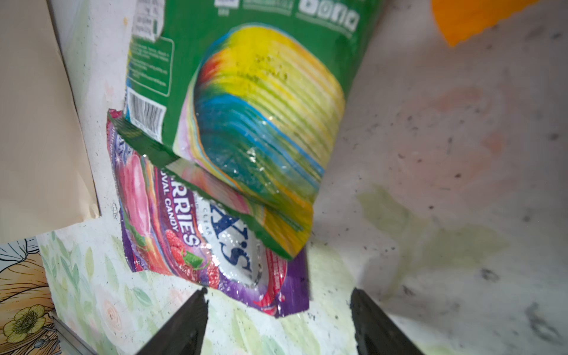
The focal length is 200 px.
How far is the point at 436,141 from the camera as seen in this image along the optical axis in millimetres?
77

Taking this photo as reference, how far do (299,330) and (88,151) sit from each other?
27.7cm

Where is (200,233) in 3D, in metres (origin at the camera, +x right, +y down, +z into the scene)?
(-0.045, 0.025, 0.114)

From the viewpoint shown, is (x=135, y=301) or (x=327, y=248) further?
(x=135, y=301)

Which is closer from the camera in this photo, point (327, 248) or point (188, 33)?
point (188, 33)

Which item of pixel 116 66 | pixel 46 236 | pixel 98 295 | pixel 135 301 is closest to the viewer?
pixel 116 66

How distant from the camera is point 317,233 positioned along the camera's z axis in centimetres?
10.9

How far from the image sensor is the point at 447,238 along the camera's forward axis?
81 millimetres

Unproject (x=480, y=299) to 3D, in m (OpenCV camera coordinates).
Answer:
(0.081, 0.042, 0.079)

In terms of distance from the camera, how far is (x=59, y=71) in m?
0.209

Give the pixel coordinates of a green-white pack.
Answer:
(261, 107)

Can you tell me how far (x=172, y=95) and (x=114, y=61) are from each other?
0.478 feet

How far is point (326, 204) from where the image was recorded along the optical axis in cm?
10.3

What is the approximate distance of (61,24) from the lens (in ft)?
0.668

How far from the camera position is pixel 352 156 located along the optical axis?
9.3 centimetres

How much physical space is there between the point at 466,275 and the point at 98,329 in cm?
47.1

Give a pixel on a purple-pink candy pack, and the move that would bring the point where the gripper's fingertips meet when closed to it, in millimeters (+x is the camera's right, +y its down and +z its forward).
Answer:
(184,230), offset (-54, -27, 24)

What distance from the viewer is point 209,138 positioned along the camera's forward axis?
0.077 meters

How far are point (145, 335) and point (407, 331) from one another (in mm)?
281
